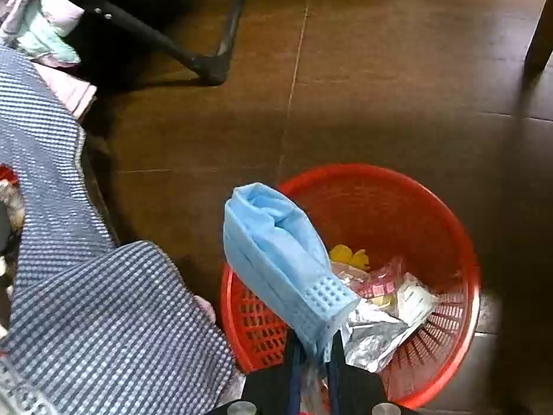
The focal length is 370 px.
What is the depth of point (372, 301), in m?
0.325
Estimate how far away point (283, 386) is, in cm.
8.8
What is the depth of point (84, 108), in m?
0.468
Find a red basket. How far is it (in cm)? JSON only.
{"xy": [356, 205], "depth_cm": 33.9}
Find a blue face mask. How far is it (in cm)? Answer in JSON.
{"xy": [274, 248], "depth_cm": 11.4}
